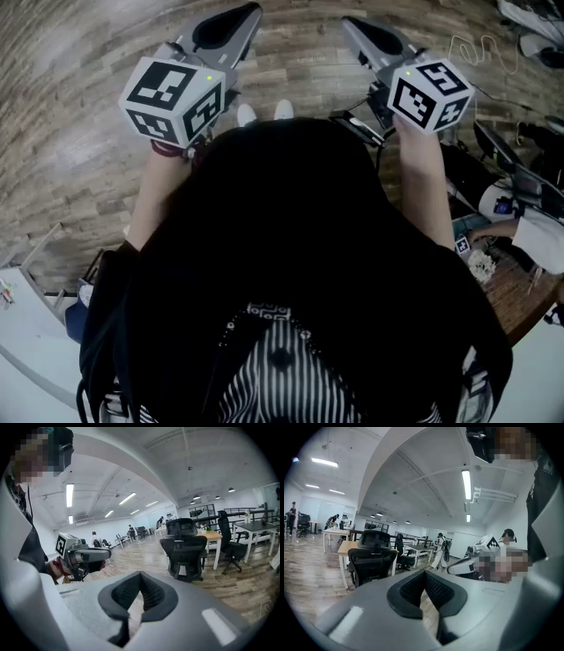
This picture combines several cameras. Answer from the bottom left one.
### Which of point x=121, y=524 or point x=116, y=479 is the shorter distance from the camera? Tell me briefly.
point x=116, y=479

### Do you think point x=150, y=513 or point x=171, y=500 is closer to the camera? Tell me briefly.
point x=171, y=500

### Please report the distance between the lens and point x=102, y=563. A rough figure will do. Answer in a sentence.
That's 0.2 metres.

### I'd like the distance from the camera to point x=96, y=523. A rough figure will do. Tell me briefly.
Approximately 5.1 metres.

